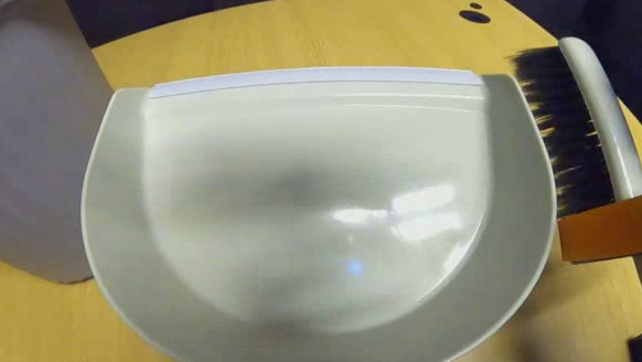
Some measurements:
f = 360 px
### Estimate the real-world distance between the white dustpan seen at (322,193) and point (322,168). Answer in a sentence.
distance from the white dustpan seen at (322,193) to point (322,168) is roughly 1.2 cm

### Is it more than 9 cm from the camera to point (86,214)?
Yes

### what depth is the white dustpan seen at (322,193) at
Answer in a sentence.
The distance between the lens and the white dustpan seen at (322,193) is 15.1 cm.

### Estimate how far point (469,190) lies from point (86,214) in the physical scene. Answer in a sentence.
As the crow flies, point (86,214) to point (469,190) is 16.3 cm.

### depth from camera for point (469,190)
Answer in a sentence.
The distance from the camera to point (469,190) is 14.9 cm.

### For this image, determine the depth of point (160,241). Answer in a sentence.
In this image, the depth of point (160,241) is roughly 14.3 cm.

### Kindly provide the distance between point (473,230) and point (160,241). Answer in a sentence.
Measured point to point, point (473,230) and point (160,241) are 13.9 cm apart.

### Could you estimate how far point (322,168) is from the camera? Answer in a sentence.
The camera sees point (322,168) at a depth of 15.1 cm.

